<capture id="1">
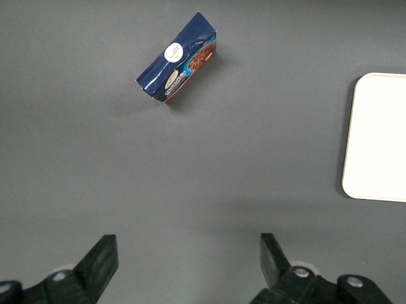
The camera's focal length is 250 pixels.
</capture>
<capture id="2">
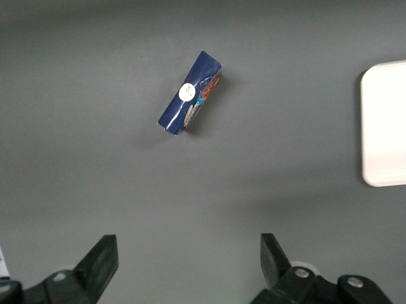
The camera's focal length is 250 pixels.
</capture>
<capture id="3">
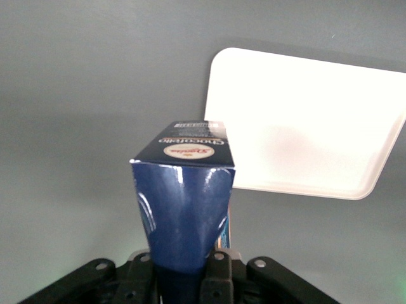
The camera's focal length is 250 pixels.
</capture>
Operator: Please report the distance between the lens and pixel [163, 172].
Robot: Looks like 8.5 centimetres.
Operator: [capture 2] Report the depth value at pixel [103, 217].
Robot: Roughly 50.1 centimetres from the viewpoint.
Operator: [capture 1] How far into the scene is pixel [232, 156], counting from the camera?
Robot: Around 53.1 centimetres.
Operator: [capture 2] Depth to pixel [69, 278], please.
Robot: 10.4 centimetres or so.
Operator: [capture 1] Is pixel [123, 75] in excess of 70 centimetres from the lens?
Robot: no
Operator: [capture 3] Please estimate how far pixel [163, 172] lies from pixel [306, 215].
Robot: Best guess: 41.2 centimetres.
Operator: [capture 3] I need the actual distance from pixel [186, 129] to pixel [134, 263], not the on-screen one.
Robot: About 7.0 centimetres, straight-line.
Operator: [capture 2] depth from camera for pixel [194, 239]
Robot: About 50.3 centimetres.
